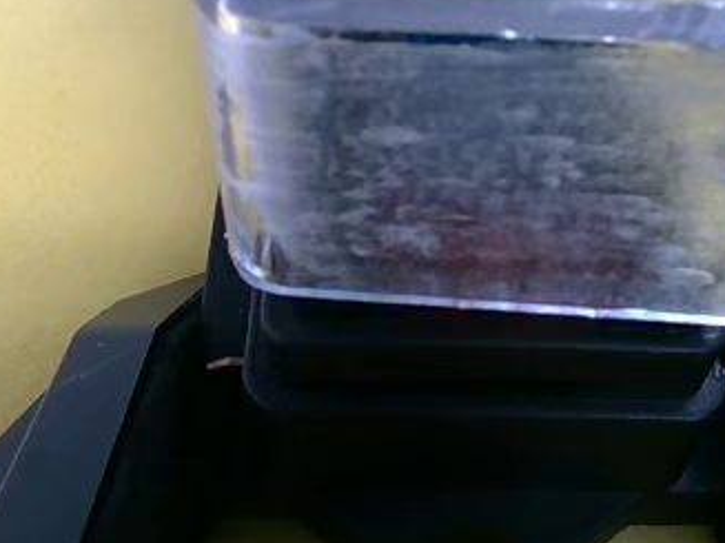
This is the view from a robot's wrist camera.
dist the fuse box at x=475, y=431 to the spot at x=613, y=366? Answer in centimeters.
roughly 1.2cm
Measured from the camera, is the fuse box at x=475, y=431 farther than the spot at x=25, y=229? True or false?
false
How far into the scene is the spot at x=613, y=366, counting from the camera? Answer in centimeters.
It's about 6.5cm away.
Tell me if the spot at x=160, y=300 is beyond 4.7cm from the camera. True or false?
true
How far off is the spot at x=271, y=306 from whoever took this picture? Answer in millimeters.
Around 65mm.
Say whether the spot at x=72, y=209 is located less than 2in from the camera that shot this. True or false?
false
